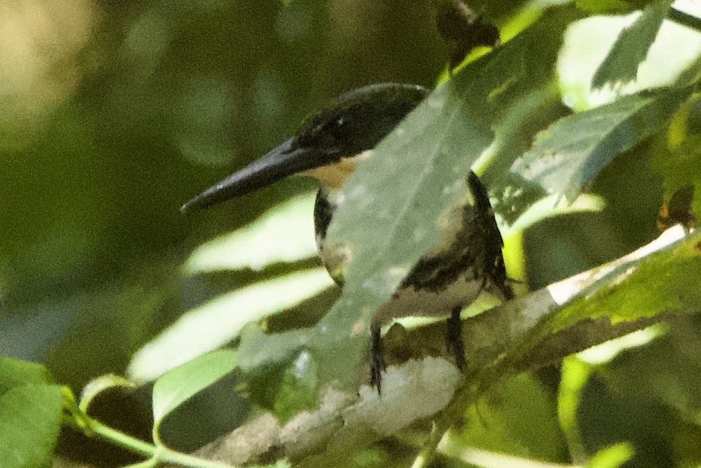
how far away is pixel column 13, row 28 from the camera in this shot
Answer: Somewhere near 23.9 centimeters.
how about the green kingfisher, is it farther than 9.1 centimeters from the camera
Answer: yes
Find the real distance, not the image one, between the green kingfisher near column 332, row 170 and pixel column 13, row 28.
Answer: roughly 11.9 centimeters
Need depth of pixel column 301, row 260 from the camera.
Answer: The camera is 26.7 centimeters from pixel column 301, row 260.
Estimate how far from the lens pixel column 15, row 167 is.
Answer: Estimated at 25.4 centimeters.
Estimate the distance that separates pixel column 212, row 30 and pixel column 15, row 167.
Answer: Best guess: 8.2 centimeters.
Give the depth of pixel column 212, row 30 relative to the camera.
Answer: Estimated at 25.3 centimeters.
